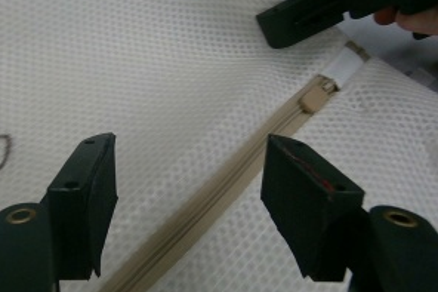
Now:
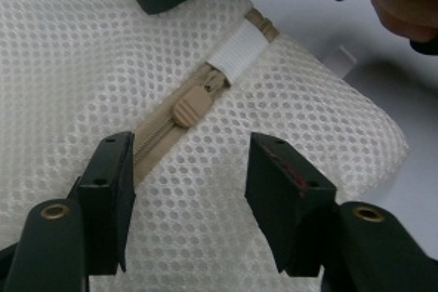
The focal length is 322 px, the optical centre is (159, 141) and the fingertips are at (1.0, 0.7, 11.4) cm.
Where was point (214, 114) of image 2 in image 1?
[328, 109]
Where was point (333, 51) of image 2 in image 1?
[416, 69]
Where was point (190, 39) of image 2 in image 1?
[306, 60]
